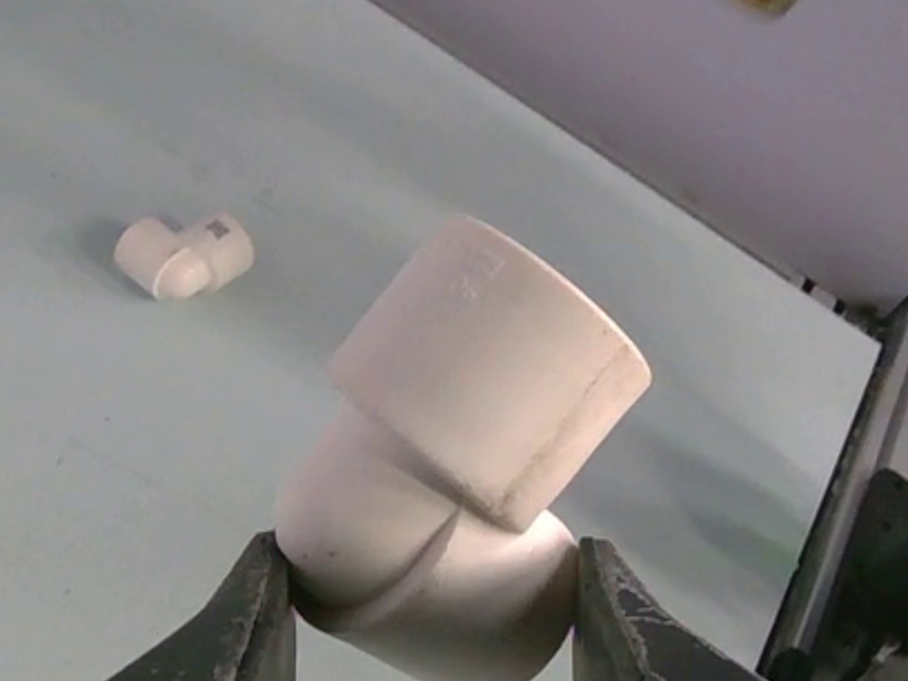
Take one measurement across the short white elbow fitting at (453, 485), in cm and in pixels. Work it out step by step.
Actual span ≈ 5.8 cm
Opposite edges: (386, 661), (540, 260)
Span in the image = √((540 - 386)² + (661 - 260)²) = 430 px
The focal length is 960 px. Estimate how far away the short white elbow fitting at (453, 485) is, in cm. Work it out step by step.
Distance from the camera = focal length · actual span / span in the image = 960 · 5.8 / 430 = 12.9 cm
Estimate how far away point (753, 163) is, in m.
0.773
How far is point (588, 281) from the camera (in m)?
0.652
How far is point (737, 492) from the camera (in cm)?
58.8
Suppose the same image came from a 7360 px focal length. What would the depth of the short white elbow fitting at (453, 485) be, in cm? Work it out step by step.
Distance from the camera = focal length · actual span / span in the image = 7360 · 5.8 / 430 = 99.3 cm
